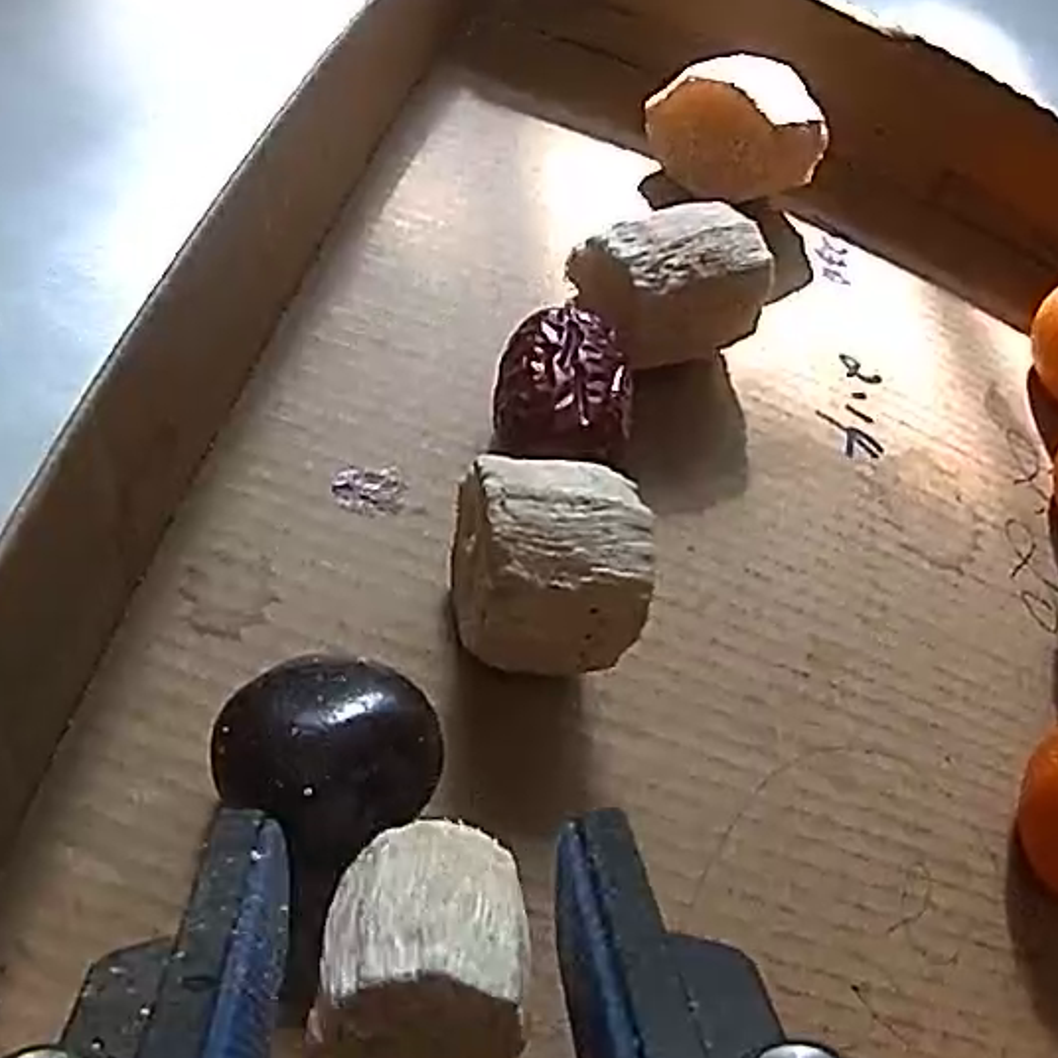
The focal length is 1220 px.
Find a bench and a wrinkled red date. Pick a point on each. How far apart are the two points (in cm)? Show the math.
Bench: at (75, 147), depth ≈ 20.8 cm
Wrinkled red date: at (569, 383), depth ≈ 18.0 cm
Difference across the image ≈ 9.8 cm
Depth difference = 20.8 − 18.0 = 2.8 cm
Straight-line distance = √(difference across the image² + depth difference²) = √(9.8² + 2.8²) = 10.2 cm
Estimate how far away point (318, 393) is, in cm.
19.2
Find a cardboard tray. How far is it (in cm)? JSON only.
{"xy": [826, 660], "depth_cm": 18.5}
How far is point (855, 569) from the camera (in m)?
0.20
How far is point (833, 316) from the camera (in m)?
0.24
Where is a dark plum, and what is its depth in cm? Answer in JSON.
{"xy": [326, 739], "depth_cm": 13.6}
